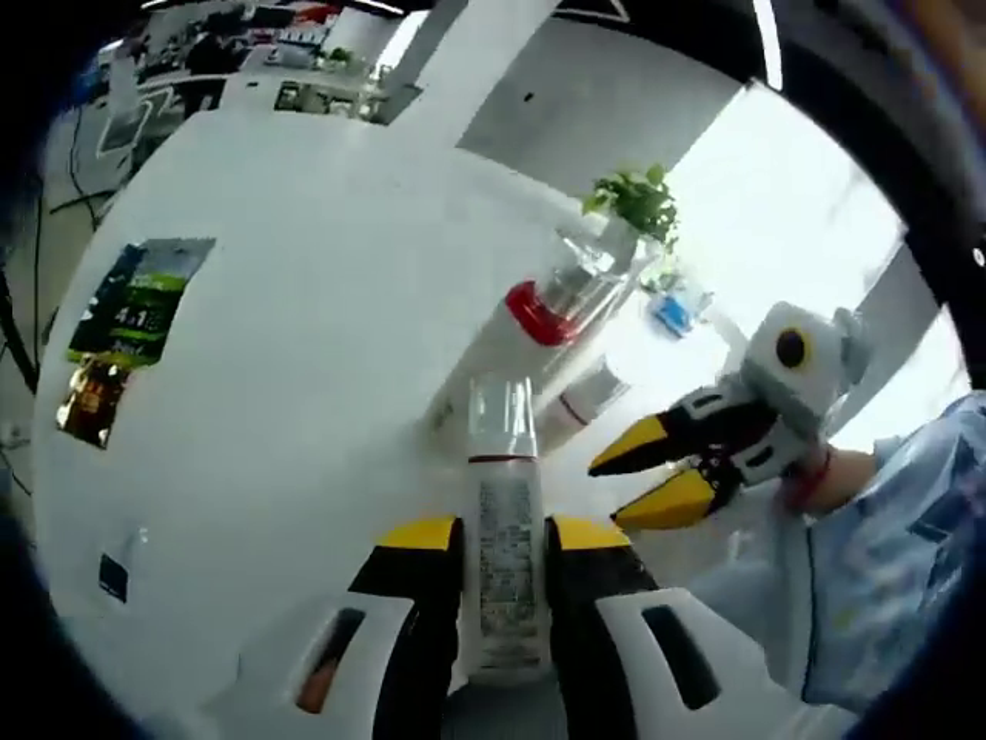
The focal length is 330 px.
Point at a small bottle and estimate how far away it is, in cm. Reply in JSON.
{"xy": [580, 404], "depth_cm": 20.1}
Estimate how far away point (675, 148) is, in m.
1.902
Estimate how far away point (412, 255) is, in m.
0.375
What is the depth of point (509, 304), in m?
0.163
